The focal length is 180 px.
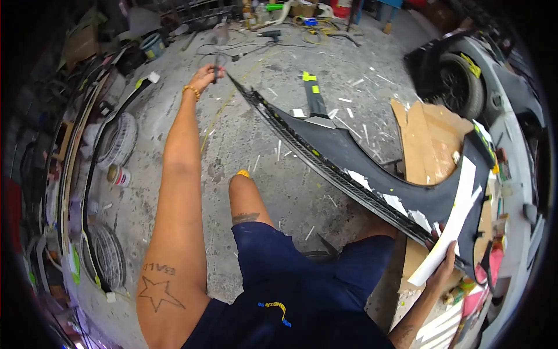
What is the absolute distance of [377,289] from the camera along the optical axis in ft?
2.829

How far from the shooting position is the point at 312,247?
3.324 ft

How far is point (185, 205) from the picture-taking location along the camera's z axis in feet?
0.745

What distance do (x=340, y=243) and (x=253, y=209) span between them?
0.709 m

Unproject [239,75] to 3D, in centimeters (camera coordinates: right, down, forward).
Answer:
(-32.9, -86.2, 137.7)

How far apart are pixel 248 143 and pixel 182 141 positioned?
0.865m

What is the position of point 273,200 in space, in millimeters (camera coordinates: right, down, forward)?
(-23, 161, 1066)

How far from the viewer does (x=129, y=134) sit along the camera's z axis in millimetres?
1095

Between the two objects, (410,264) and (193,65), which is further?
(193,65)

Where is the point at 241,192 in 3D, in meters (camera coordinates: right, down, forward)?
(-0.110, 0.060, 0.550)

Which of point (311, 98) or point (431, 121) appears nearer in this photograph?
point (311, 98)

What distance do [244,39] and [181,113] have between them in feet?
5.864

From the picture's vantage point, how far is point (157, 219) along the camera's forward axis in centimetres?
21.0

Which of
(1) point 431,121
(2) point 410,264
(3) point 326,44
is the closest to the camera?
(2) point 410,264

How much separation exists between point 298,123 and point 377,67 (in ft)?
4.967

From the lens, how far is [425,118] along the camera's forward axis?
1.883 ft

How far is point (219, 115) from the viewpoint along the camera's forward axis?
123.8cm

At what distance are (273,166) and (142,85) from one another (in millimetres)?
1365

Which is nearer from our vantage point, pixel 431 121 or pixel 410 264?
pixel 410 264

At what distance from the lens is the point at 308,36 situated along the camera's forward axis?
146.8cm

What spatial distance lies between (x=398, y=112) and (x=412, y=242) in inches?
20.11

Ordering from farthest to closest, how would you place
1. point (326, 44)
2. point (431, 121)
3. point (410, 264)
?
point (326, 44)
point (431, 121)
point (410, 264)

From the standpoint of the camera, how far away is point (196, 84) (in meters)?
0.411
